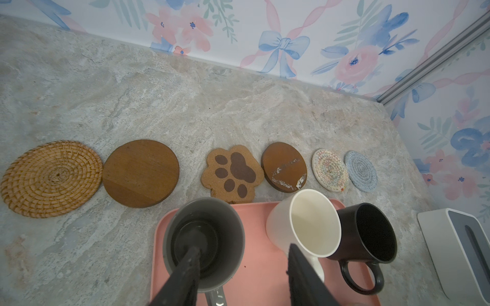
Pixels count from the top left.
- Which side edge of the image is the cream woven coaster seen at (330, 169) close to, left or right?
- Right.
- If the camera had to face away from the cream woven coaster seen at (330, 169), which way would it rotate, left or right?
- Left.
